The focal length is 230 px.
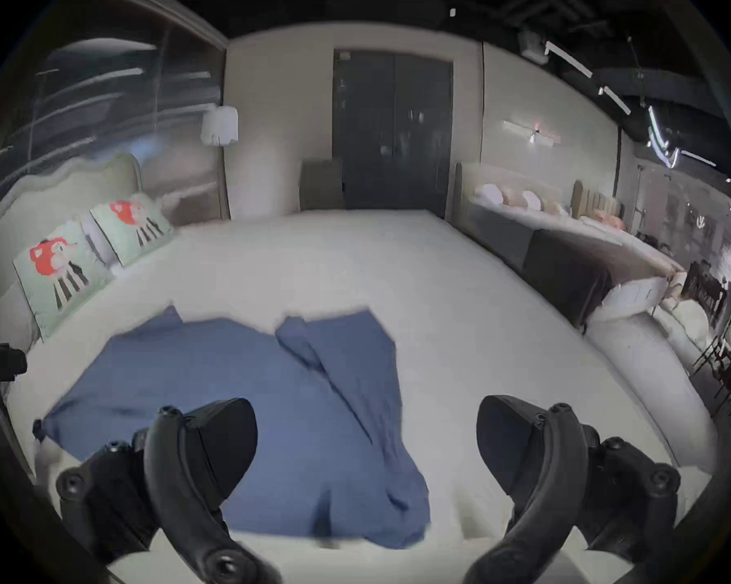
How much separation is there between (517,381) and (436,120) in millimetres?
3002

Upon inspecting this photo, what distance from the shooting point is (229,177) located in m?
2.272

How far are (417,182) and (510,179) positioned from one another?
126.4 centimetres

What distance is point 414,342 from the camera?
351 millimetres

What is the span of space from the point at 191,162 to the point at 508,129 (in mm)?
3801

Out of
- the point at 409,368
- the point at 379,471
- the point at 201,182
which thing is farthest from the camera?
the point at 201,182

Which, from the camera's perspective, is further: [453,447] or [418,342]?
[418,342]

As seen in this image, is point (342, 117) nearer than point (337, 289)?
No

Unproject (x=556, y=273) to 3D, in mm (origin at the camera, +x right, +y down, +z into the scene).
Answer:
(1235, -120, 1155)

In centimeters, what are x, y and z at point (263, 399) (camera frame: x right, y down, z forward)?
(-11.5, 12.1, 22.7)

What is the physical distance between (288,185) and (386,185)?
1.173 meters

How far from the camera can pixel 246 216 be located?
2520 millimetres

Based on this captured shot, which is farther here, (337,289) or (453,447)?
(337,289)

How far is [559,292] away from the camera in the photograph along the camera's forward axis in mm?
1130

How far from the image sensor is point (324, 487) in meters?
0.163

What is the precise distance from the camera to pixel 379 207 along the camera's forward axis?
274.5 centimetres

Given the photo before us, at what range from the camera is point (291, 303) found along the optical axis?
44.1 centimetres

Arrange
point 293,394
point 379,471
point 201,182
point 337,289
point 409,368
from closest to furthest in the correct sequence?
point 379,471
point 293,394
point 409,368
point 337,289
point 201,182

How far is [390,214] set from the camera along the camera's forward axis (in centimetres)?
120.7

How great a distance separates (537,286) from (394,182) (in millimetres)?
2002

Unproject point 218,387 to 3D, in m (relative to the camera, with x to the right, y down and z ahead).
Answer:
(-0.174, 0.113, 0.224)

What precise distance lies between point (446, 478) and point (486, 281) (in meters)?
0.477

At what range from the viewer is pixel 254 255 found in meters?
0.672
